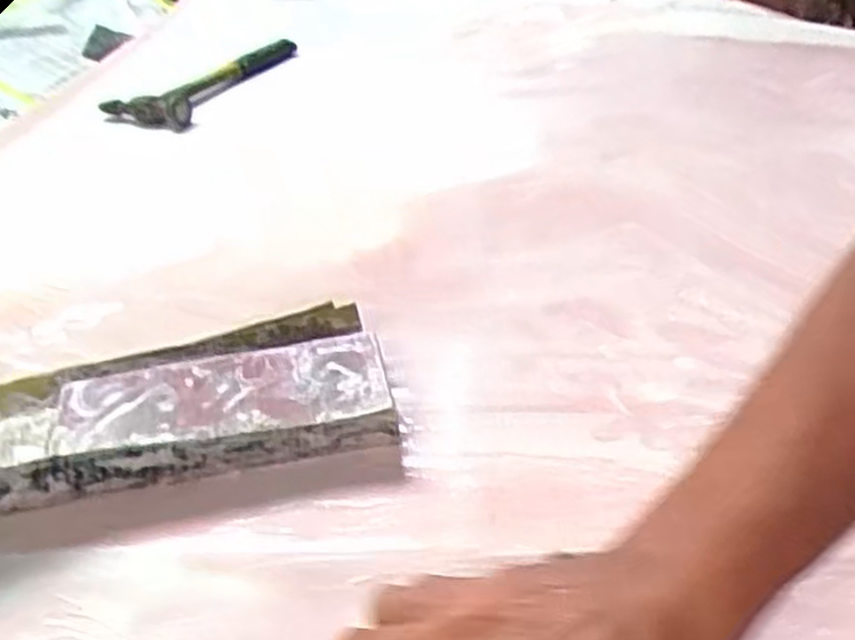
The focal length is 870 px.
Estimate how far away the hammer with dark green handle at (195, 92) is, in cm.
95.7
